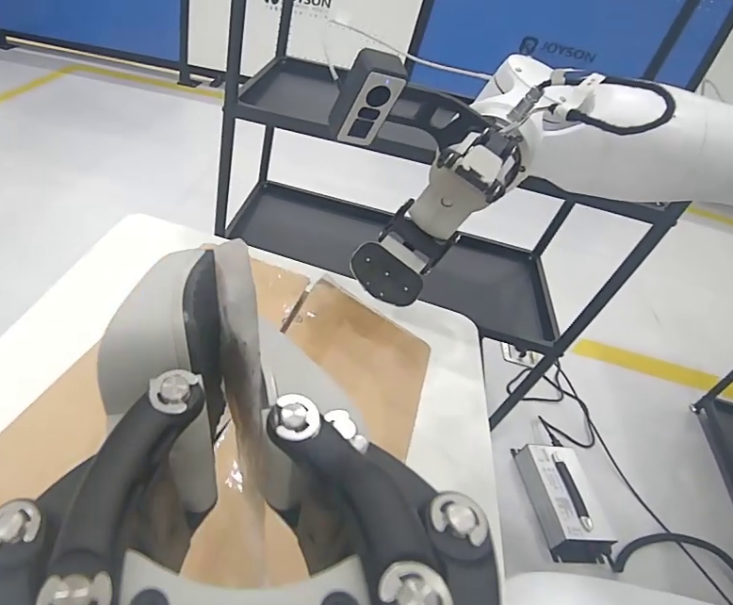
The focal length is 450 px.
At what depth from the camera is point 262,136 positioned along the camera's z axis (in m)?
2.474

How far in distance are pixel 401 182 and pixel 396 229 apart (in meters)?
2.199

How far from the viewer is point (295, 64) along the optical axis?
1062mm

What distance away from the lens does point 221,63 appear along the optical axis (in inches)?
112.39

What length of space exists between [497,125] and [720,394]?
186.7 cm

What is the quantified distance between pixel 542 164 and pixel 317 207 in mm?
907

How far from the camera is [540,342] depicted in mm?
1081

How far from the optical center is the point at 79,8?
2.602m

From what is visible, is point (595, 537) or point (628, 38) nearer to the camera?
point (595, 537)

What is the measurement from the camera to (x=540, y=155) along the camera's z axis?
16.91 inches

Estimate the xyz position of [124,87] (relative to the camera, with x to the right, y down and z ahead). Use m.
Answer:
(-1.549, -1.432, 2.646)

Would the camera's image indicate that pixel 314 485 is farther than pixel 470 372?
No

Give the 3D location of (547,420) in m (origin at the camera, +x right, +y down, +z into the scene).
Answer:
(0.527, 0.350, 1.498)

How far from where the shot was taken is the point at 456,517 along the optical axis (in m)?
0.079

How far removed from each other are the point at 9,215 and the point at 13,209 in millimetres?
35

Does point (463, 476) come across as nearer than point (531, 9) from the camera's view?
Yes

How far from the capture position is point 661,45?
1.039m
